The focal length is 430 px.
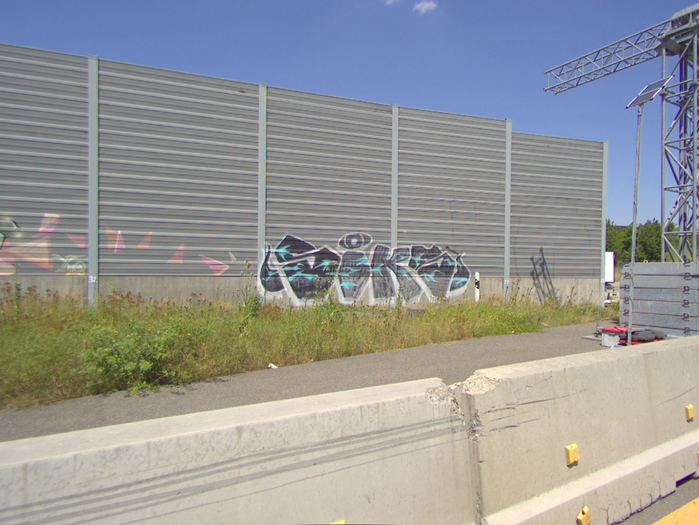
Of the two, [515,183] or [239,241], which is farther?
[515,183]

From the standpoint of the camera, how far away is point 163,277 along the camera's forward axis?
35.5 feet

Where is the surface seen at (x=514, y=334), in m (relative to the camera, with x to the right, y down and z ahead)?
(3.47, 1.46, 9.03)

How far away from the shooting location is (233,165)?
37.4ft

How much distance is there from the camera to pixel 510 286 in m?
13.0

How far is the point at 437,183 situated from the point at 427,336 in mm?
6236

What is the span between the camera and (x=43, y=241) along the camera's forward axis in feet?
32.5

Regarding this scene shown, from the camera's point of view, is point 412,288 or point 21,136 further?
point 412,288

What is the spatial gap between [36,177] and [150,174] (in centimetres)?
241

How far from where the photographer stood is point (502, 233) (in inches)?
558

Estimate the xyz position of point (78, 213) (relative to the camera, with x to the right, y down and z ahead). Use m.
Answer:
(-6.36, -1.10, 10.09)

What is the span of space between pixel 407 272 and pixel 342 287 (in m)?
2.15

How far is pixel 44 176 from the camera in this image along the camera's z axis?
988cm

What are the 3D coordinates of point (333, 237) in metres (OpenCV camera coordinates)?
(-0.46, -0.69, 12.43)

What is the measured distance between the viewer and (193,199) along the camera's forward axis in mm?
11031

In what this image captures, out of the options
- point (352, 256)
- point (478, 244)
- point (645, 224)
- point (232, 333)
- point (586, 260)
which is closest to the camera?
point (232, 333)

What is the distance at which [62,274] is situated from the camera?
10.0 m

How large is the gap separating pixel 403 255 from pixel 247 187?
5004mm

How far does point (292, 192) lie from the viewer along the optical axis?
12.0 meters

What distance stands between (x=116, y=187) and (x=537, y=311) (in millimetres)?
11601

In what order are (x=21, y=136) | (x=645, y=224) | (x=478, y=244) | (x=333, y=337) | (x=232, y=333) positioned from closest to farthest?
(x=232, y=333) < (x=333, y=337) < (x=21, y=136) < (x=478, y=244) < (x=645, y=224)

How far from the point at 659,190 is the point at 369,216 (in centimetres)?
702

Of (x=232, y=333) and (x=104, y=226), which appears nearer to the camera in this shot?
(x=232, y=333)
